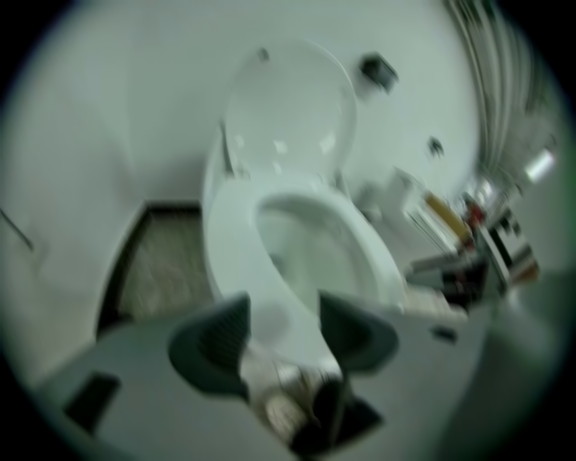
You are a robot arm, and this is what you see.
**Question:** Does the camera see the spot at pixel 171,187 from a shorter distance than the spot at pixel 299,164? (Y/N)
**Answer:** N

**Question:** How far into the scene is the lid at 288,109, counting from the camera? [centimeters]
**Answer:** 27.8cm

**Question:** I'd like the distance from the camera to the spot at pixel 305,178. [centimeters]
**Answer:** 37.9cm

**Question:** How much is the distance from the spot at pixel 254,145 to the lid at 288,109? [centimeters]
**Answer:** 13.3cm

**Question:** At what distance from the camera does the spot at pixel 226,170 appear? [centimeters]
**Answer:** 29.8cm

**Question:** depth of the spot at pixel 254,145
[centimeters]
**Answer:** 29.9cm

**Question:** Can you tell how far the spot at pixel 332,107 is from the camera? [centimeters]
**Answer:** 30.0cm

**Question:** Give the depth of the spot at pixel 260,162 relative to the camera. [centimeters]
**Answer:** 32.7cm

